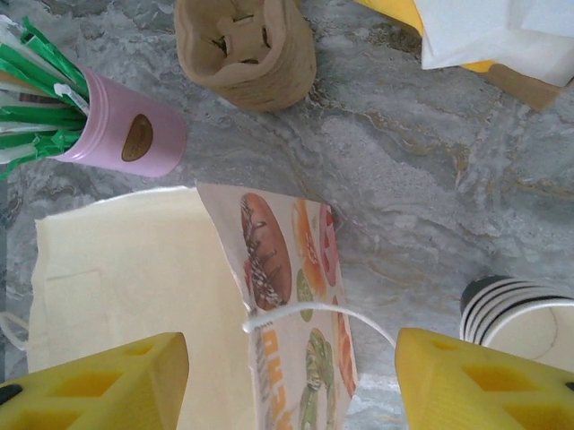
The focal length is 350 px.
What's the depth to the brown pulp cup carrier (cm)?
About 34.6 cm.
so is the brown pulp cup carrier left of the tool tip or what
Yes
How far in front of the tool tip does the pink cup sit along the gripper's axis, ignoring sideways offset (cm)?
About 32.6 cm.
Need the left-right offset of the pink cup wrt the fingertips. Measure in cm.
17.6 cm left to line up with the pink cup.
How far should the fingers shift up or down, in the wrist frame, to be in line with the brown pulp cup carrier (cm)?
That's 7.3 cm up, gripper frame.
